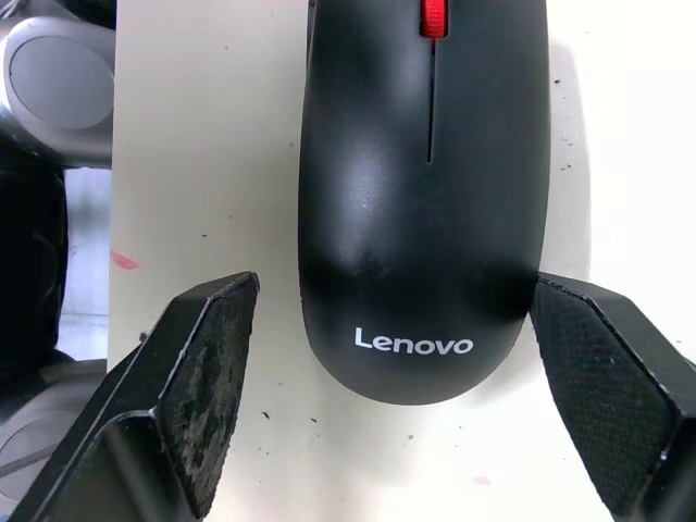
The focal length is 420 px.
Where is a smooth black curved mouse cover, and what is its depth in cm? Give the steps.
Position in the image: (424, 160)
Edge pixels: (424, 37), (424, 402)
Span in pixels = 402 - 37 = 365 px
Physical span ≈ 8.2 cm
Depth = focal length * physical span / span in pixels = 420 * 8.2 / 365 = 9.4 cm
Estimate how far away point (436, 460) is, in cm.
13.0
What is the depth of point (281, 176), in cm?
13.1
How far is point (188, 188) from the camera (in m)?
0.135
